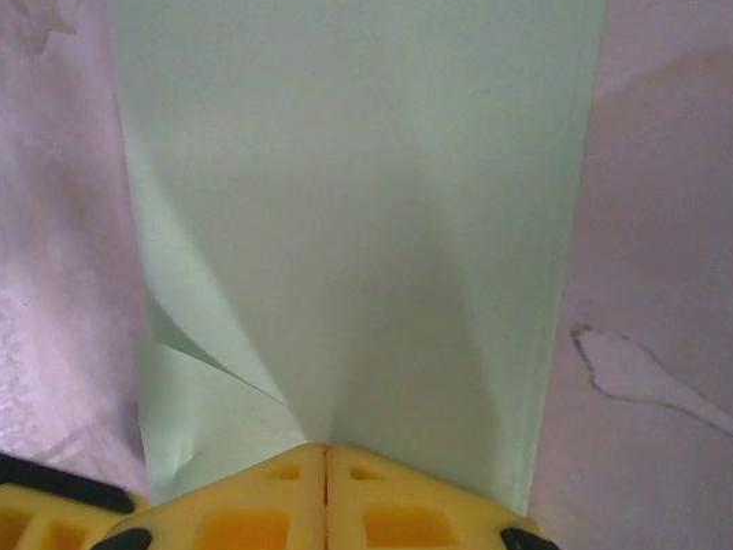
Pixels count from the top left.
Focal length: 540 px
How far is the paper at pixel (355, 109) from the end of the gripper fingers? I estimate 61 mm.
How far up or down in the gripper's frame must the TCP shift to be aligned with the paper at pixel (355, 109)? Move 60 mm up.
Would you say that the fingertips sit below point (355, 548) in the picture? No.
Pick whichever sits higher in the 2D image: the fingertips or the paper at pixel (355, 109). In the 2D image, the paper at pixel (355, 109) appears higher than the fingertips.
